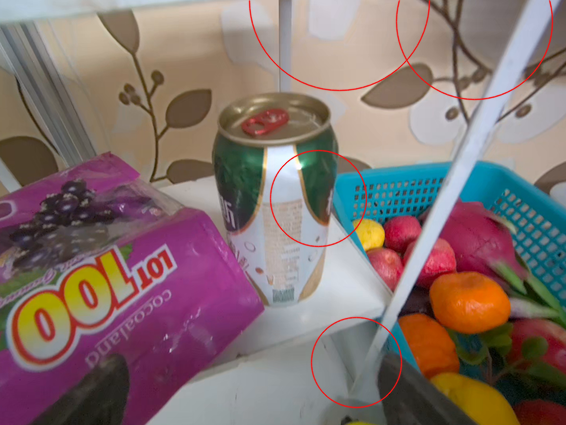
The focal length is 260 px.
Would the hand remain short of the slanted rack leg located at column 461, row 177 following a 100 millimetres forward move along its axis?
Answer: no
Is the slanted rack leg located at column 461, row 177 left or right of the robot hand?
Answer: right
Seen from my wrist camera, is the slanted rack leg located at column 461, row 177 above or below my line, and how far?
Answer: 50 millimetres up
